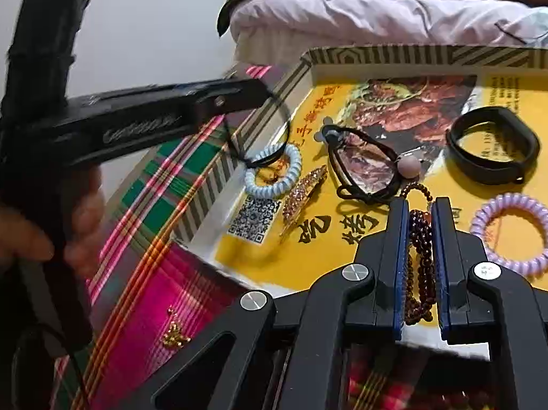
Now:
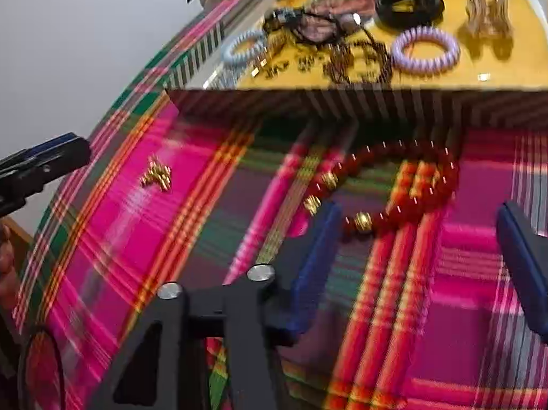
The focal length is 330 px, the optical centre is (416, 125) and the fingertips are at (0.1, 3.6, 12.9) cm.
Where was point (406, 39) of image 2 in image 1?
[490, 210]
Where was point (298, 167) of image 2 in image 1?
[352, 395]
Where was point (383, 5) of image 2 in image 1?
[455, 135]
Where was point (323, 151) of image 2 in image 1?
[383, 382]
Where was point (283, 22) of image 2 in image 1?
[322, 145]
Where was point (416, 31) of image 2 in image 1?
[504, 198]
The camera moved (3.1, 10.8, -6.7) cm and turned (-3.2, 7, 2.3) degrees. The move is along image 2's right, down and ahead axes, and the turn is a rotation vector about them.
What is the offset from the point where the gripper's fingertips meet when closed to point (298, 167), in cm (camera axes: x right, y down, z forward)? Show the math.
Same point in image 1: (352, 395)
Lens distortion: too large to triangulate
Estimated depth: about 19.4 cm
Right of the camera: about -7.3 cm
Down from the camera: about 2.6 cm
From the fingertips = (right, down, depth) - fingertips = (-7.3, 2.6, 19.4) - (0.1, 3.6, 12.9) = (-7.4, -1.0, 6.5) cm
Between the fingers? no
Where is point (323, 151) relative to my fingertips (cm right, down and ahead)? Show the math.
Same point in image 1: (383, 382)
Lens distortion: too large to triangulate
Estimated depth: about 20.0 cm
Right of the camera: about -5.8 cm
Down from the camera: about 1.6 cm
From the fingertips = (right, down, depth) - fingertips = (-5.8, 1.6, 20.0) - (0.1, 3.6, 12.9) = (-5.9, -2.0, 7.1) cm
Between the fingers? no
